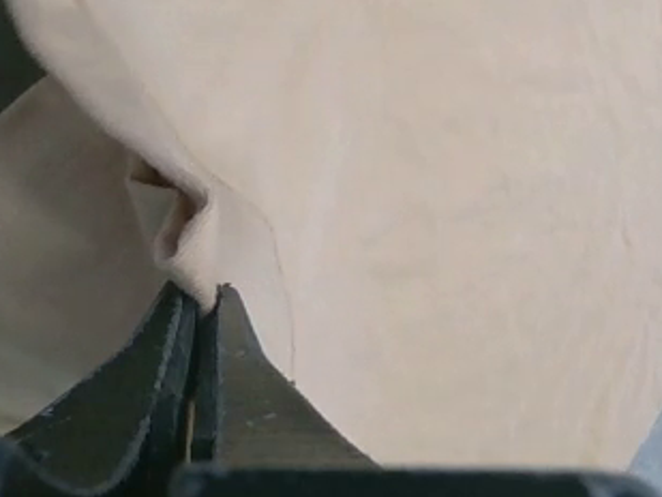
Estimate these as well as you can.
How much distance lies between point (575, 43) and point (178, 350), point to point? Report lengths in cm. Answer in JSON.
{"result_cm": 43.4}
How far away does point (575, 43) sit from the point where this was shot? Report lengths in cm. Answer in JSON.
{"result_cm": 49.2}
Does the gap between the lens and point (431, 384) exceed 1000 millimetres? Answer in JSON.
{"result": false}
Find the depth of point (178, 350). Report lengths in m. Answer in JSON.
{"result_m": 0.111}
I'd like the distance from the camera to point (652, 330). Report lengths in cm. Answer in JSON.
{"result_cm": 67.1}
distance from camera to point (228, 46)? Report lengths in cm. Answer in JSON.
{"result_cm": 31.2}
